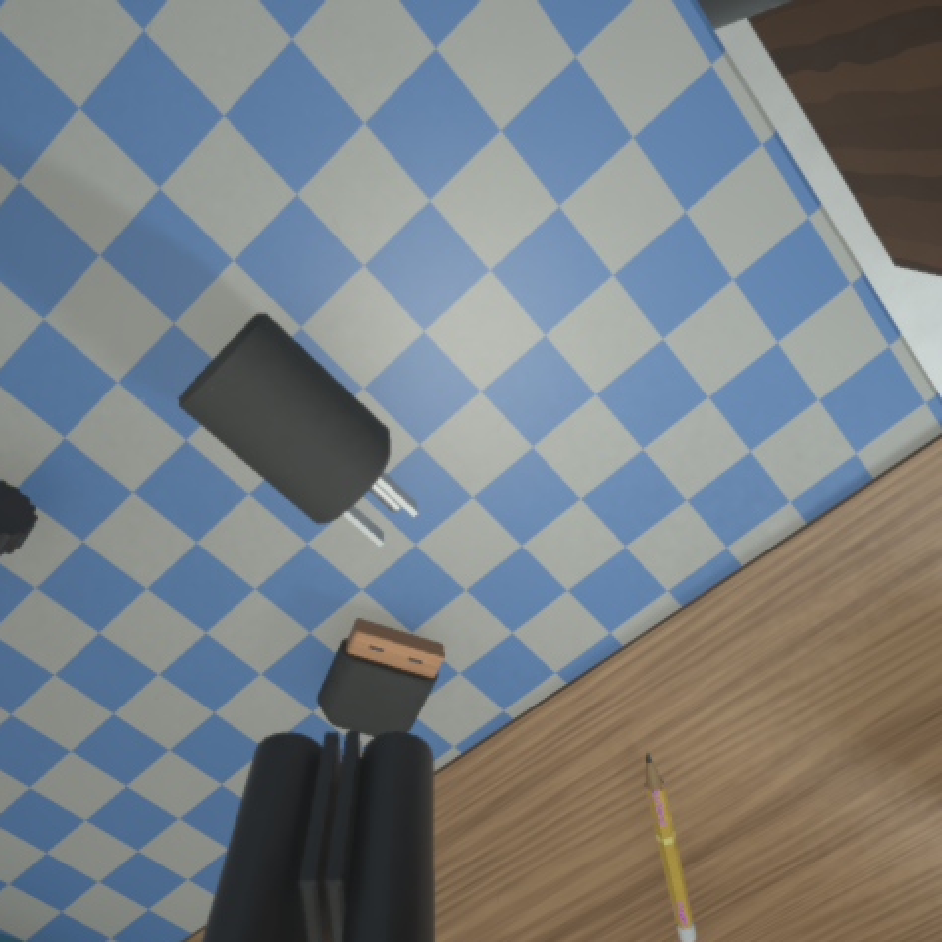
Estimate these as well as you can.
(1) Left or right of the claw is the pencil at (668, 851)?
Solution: Right.
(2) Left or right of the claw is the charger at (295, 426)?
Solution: Left.
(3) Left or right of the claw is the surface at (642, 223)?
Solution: Right.
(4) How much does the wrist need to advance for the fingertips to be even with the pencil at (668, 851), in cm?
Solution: 10.3 cm.
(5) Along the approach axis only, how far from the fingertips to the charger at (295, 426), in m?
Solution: 0.075 m.
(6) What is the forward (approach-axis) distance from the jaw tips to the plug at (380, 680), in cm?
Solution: 9.5 cm.
